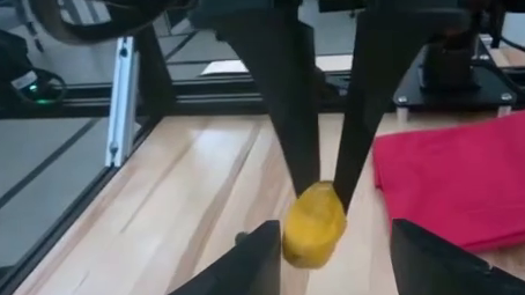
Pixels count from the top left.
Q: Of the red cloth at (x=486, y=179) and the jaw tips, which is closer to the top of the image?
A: The red cloth at (x=486, y=179).
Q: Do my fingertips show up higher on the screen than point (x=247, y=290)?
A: Yes.
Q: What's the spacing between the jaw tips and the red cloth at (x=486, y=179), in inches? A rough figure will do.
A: 9 in.
